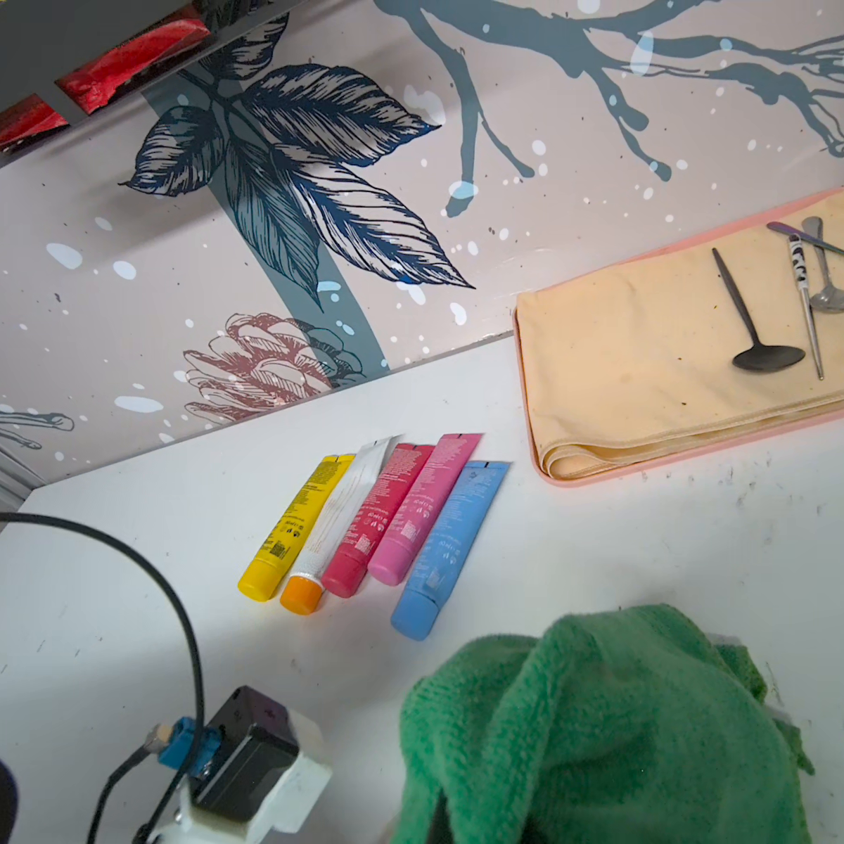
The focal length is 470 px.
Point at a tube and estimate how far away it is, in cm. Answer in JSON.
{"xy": [449, 543], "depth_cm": 35.8}
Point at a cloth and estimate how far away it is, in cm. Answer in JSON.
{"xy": [631, 335], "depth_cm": 44.8}
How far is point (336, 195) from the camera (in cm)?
49.8
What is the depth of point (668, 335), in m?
0.43
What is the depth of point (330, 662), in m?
0.35
